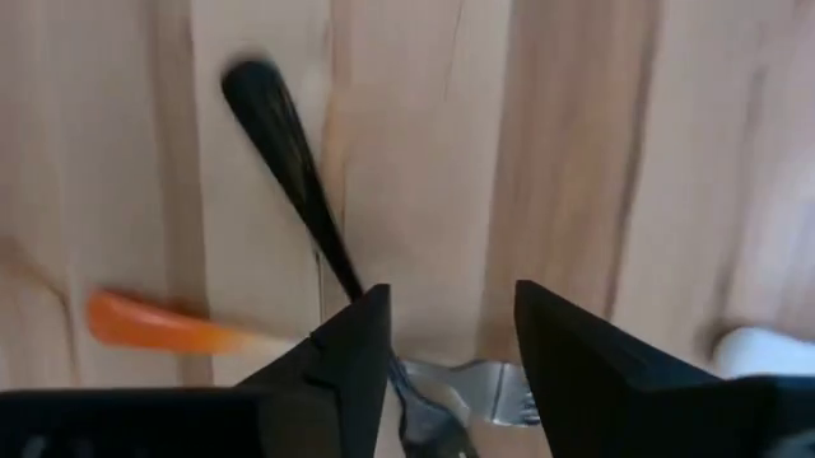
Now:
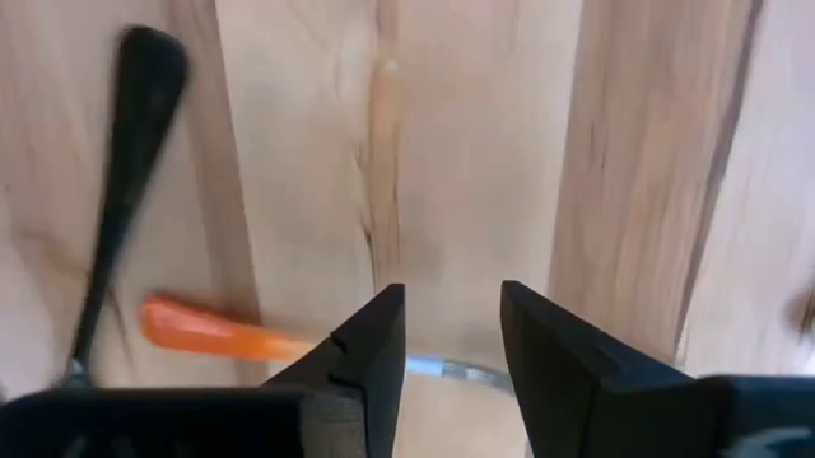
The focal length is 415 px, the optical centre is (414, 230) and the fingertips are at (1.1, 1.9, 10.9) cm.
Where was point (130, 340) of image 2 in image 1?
[76, 336]
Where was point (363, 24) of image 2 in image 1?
[320, 70]
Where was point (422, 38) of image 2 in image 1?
[371, 82]
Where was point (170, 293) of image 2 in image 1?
[119, 289]
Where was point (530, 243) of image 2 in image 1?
[468, 249]
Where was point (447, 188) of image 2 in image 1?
[393, 202]
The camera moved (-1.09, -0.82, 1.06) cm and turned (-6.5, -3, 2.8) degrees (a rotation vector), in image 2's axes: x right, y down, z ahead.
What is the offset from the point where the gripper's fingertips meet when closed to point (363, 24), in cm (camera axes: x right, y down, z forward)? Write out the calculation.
Same point in image 1: (320, 70)
Lens distortion: small
Without the rotation = (320, 70) rotated by (6.5, 3, -2.8) degrees = (329, 20)
Disparity in x = 329 - 363 = -34 px
Pixels from centre = 329 - 414 = -85 px
Depth = (focal length * move right - pixels from centre * move ahead) / disparity = (415 * (-1.09) - (-85) * 1.06) / (-34) = (-452.35 - (-90.1)) / (-34) = -362.25 / (-34) = 10.7 cm
Right of the camera = (x - centre x) * depth / focal length = (363 - 414) * 10.7 / 415 = -1.3 cm
Down from the camera = (y - centre y) * depth / focal length = (24 - 230) * 10.7 / 415 = -5.3 cm
From the fingertips = (right, down, depth) - fingertips = (-1.3, -5.3, 10.7) - (1.1, 1.9, 10.9) = (-2.4, -7.2, -0.2) cm
Between the fingers? no
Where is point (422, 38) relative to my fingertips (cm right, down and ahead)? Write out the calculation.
Same point in image 1: (371, 82)
Lens distortion: small
Without the rotation = (371, 82) rotated by (6.5, 3, -2.8) degrees = (383, 29)
Disparity in x = 383 - 422 = -39 px
Pixels from centre = 383 - 414 = -31 px
Depth = (focal length * move right - pixels from centre * move ahead) / disparity = (415 * (-1.09) - (-31) * 1.06) / (-39) = (-452.35 - (-32.86)) / (-39) = -419.49 / (-39) = 10.8 cm
Right of the camera = (x - centre x) * depth / focal length = (422 - 414) * 10.8 / 415 = 0.2 cm
Down from the camera = (y - centre y) * depth / focal length = (38 - 230) * 10.8 / 415 = -5.0 cm
From the fingertips = (right, down, depth) - fingertips = (0.2, -5.0, 10.8) - (1.1, 1.9, 10.9) = (-0.9, -6.9, -0.1) cm
Between the fingers? no
